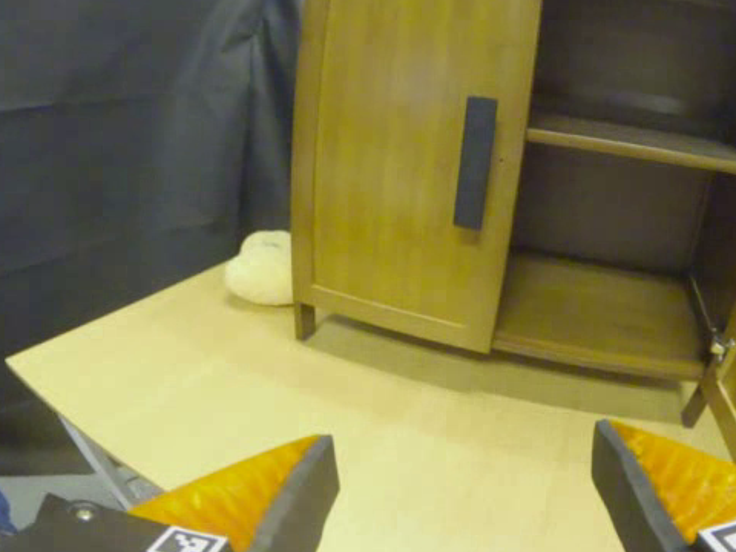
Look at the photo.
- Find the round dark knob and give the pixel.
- I can't see the round dark knob here.
